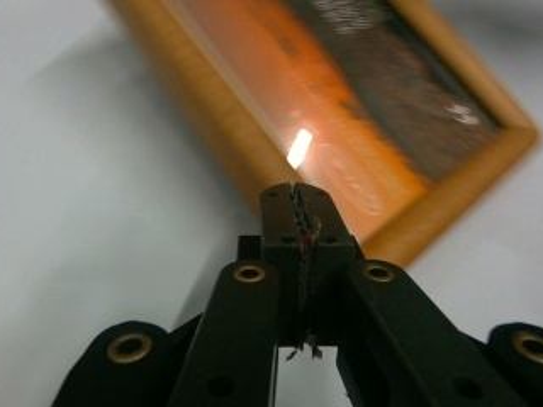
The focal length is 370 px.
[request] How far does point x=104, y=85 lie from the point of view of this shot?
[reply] 17.3 cm
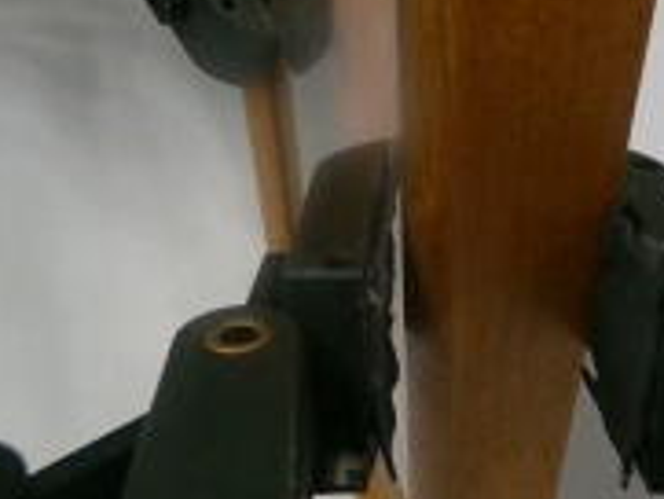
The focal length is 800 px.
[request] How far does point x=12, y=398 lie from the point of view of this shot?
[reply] 23.4 cm
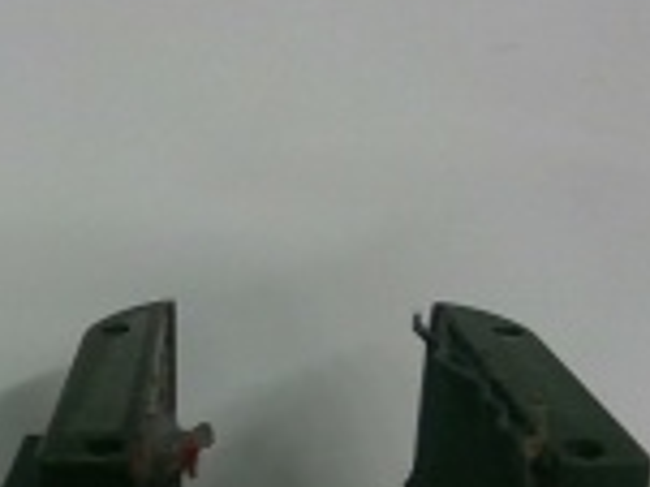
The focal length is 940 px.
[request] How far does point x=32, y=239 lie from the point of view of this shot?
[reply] 13.1 cm
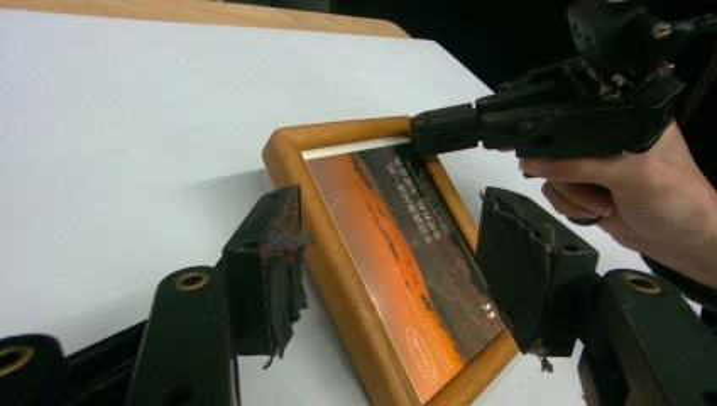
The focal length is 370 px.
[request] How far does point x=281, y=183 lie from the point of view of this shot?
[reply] 19.4 cm
